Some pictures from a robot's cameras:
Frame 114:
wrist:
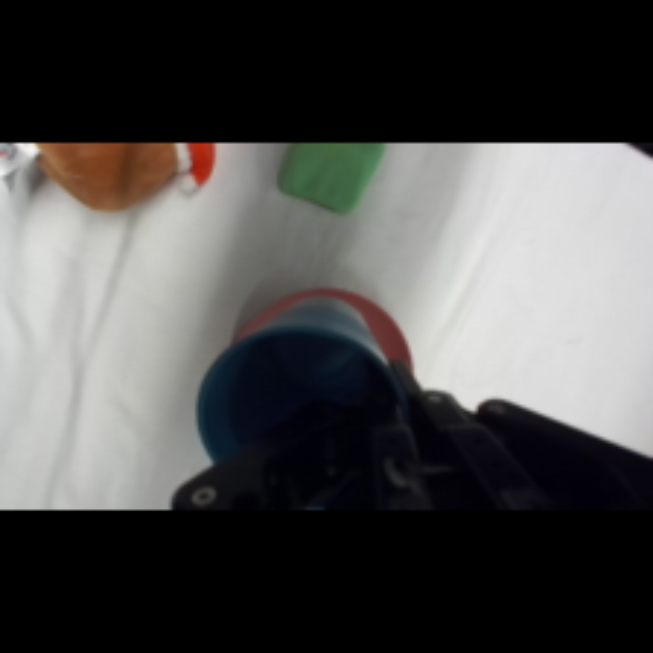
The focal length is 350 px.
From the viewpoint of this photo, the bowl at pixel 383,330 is thirty-four centimetres away.
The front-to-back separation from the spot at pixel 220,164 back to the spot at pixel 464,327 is nine centimetres.
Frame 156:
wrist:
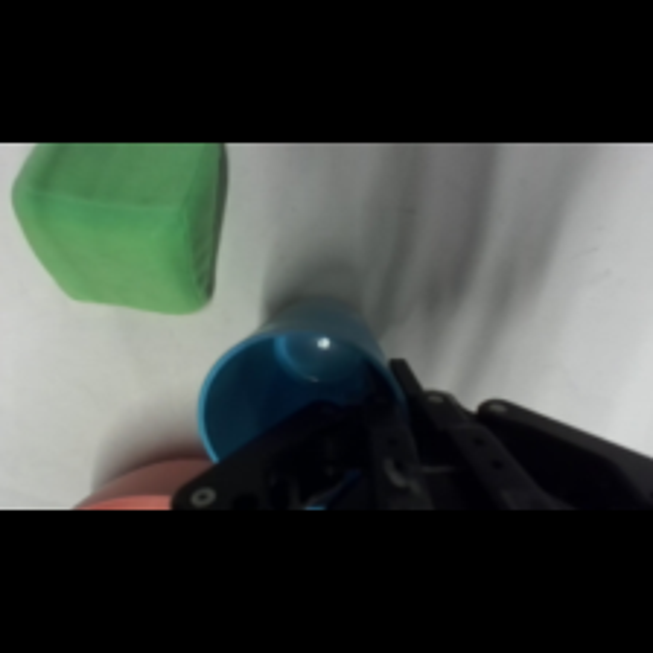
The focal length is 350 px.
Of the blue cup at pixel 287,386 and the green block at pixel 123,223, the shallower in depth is the green block.
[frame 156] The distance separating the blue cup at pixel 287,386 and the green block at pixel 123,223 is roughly eleven centimetres.
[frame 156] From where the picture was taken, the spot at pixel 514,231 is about nineteen centimetres away.
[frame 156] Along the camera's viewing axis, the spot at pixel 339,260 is twenty centimetres out.
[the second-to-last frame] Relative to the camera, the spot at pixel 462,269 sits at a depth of forty centimetres.
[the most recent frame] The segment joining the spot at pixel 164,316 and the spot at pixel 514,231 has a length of twenty centimetres.
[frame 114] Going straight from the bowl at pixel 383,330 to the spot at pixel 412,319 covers seven centimetres.
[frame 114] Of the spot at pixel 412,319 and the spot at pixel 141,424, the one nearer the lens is the spot at pixel 141,424.
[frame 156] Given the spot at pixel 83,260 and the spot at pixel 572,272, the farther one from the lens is the spot at pixel 572,272.
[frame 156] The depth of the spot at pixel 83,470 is twenty-four centimetres.
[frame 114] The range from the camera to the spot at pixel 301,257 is thirty-six centimetres.
